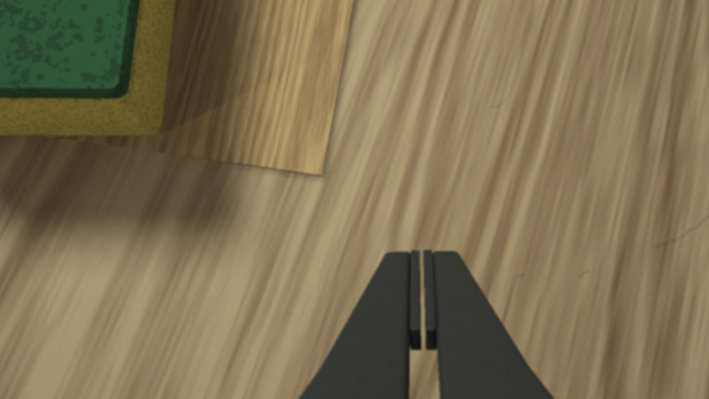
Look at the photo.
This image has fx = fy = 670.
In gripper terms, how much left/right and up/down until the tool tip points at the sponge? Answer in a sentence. Move 100 mm to the left and 50 mm up.
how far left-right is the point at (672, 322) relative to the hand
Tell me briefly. Roughly 79 mm to the right.
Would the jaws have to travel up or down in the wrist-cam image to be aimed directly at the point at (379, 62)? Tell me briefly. Up in the wrist-cam view.
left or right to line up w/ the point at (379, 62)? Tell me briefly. Easy: left.
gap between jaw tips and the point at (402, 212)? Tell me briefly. About 64 mm.
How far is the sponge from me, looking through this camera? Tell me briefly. Somewhere near 187 mm.
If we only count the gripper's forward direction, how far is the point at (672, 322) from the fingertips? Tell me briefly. About 47 mm.
